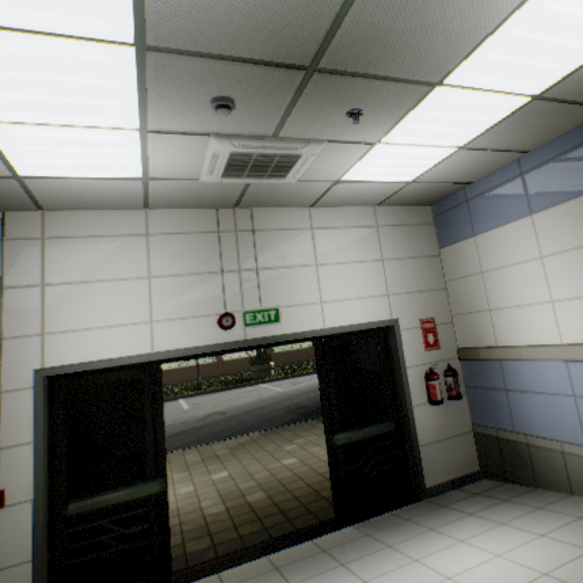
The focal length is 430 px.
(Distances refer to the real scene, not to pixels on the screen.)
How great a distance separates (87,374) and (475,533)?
423 centimetres

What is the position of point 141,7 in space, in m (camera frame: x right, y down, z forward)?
(-0.73, -1.41, 2.10)

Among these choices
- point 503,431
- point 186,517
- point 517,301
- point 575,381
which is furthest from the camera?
point 186,517

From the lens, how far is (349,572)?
4127mm

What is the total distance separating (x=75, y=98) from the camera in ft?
9.30

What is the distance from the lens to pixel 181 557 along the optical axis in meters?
5.46

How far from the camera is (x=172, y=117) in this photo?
315cm

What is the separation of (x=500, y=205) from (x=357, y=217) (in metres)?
1.93

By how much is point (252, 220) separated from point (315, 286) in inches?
46.0

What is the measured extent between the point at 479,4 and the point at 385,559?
451 cm

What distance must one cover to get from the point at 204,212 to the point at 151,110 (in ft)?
7.83

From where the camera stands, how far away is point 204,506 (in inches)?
276

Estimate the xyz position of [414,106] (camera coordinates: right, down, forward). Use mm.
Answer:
(996, -1505, 3263)

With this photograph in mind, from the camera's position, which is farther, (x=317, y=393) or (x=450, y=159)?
(x=317, y=393)

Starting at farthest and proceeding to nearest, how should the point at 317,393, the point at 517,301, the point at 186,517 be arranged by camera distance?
the point at 317,393, the point at 186,517, the point at 517,301

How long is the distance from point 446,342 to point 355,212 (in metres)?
2.28

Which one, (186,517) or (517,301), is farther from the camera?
(186,517)

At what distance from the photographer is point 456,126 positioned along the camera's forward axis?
367 centimetres

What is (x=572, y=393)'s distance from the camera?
4.41 m

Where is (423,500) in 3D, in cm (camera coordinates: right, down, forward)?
(169, 258, 563)

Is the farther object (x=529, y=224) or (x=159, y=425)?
(x=159, y=425)

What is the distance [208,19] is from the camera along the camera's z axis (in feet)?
7.14

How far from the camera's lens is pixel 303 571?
14.5ft
